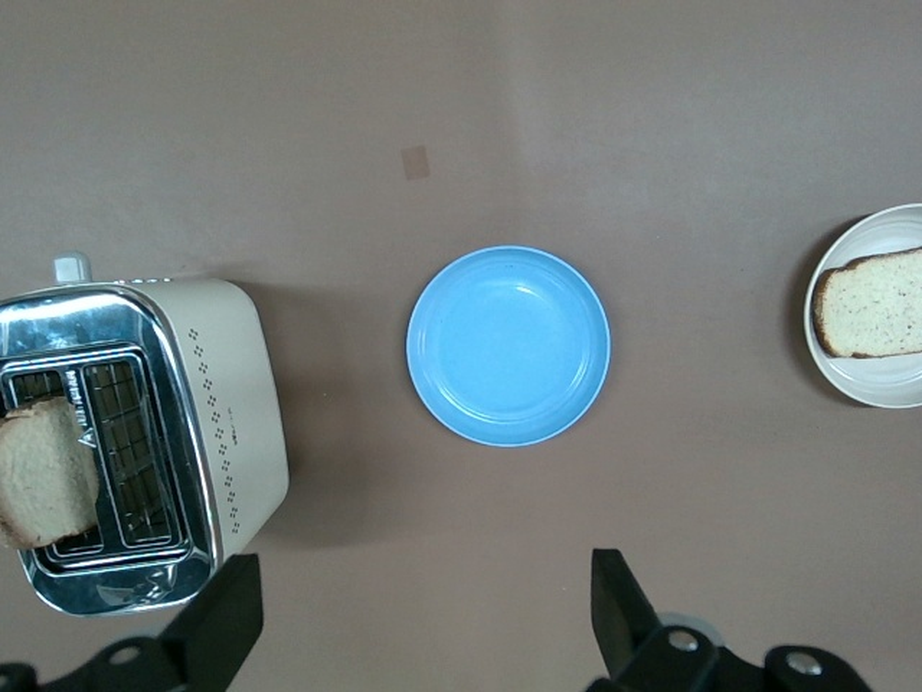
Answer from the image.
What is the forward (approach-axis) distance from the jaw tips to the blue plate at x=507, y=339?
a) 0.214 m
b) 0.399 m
b) 0.399 m
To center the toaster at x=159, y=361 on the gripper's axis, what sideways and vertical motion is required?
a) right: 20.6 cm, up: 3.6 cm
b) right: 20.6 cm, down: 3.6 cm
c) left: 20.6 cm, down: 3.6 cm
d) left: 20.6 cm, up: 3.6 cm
d) left: 20.6 cm, up: 3.6 cm
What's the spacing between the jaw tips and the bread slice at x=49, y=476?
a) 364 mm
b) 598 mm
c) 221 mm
a) 364 mm
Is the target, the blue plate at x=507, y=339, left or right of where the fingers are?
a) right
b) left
a) right
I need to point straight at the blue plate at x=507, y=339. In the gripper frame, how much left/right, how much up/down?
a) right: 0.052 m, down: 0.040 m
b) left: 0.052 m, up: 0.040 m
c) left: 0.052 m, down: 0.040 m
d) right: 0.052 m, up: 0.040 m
d) right: 0.052 m, up: 0.040 m
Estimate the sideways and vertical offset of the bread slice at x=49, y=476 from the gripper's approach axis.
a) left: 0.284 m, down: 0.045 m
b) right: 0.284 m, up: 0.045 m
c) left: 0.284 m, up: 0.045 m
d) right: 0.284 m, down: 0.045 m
a) left: 0.284 m, down: 0.045 m
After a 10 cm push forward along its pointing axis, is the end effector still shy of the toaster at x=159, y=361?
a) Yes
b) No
a) Yes
